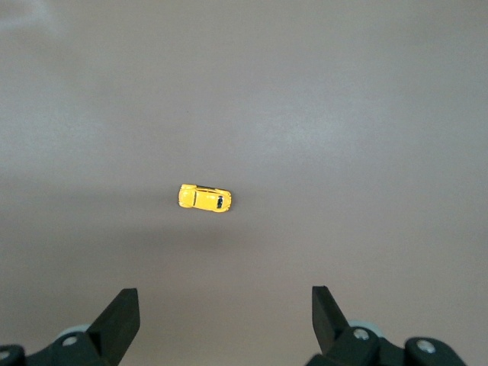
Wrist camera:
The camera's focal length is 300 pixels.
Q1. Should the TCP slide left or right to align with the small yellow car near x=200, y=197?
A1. It's left for the small yellow car near x=200, y=197.

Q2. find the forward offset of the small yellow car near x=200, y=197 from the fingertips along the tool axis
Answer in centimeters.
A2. Close to 40.5 centimeters.

